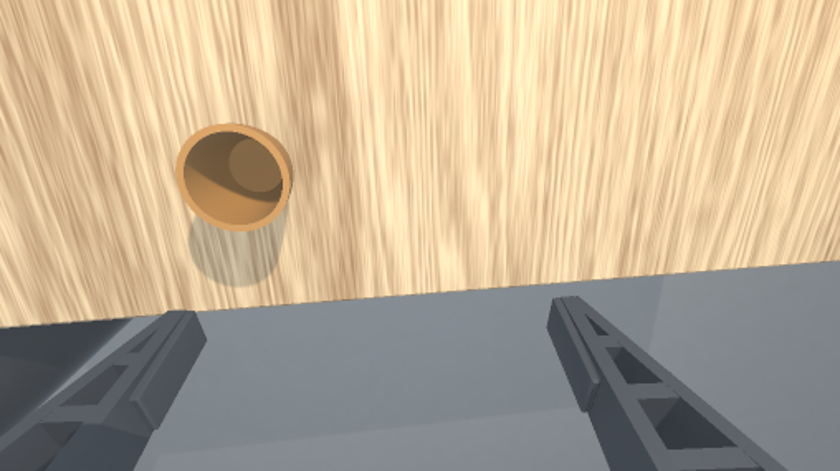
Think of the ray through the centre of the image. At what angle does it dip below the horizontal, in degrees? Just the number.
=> 70
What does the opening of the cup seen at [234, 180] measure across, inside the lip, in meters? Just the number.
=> 0.04
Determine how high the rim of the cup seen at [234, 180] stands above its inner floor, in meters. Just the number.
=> 0.04
